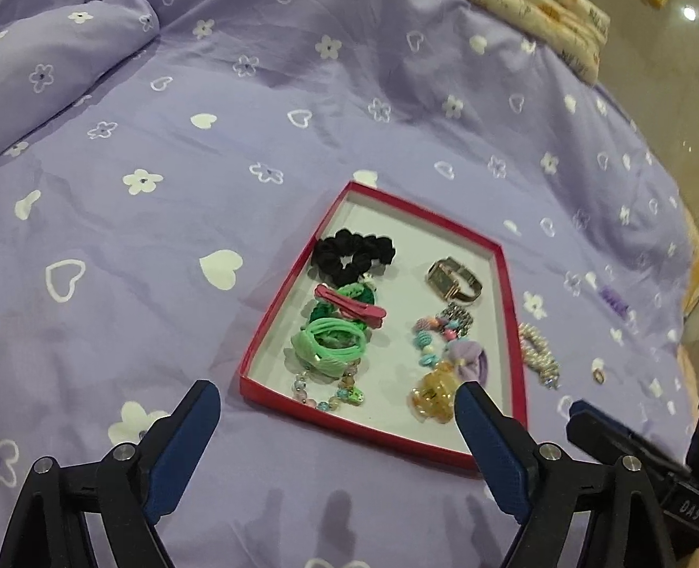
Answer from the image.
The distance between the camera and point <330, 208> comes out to 332 mm.
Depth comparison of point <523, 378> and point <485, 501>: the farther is point <523, 378>.
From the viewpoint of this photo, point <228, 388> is 194 mm away.
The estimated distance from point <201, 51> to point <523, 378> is 661 mm.
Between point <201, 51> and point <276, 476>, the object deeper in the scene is point <201, 51>.
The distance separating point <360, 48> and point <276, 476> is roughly 582 mm.
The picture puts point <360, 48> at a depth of 442 mm.
